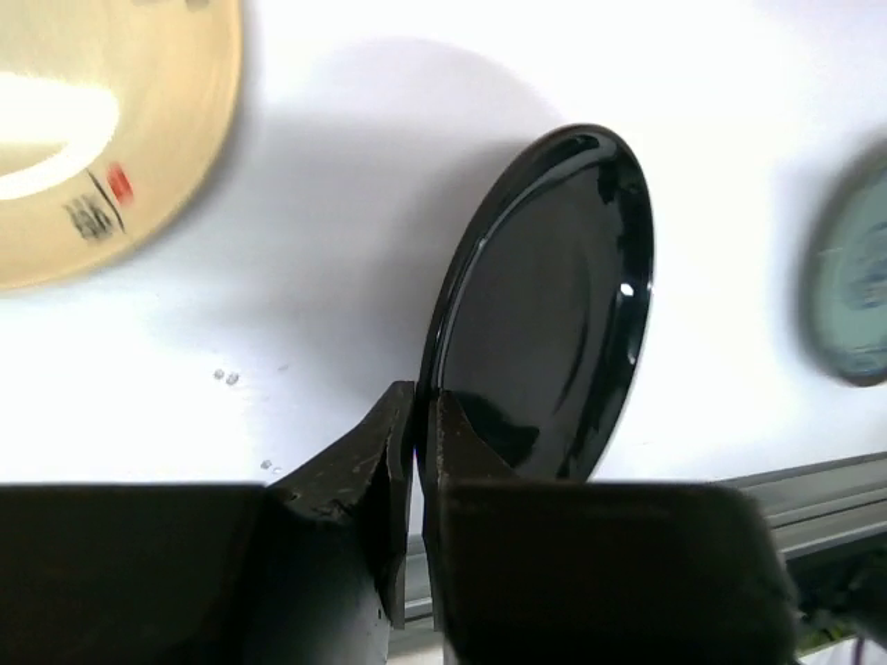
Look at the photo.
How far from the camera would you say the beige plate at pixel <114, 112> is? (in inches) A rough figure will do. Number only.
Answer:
7
